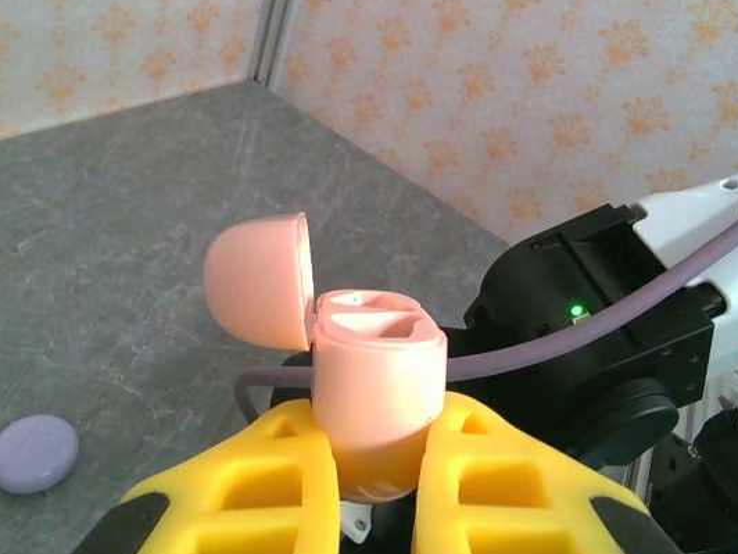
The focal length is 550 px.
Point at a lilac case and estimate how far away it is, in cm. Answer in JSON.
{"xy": [33, 454], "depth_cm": 33.9}
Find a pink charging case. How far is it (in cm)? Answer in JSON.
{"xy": [373, 363], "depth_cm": 7.5}
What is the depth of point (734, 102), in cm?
60.8
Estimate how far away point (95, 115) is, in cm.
66.4
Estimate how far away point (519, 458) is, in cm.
6.9
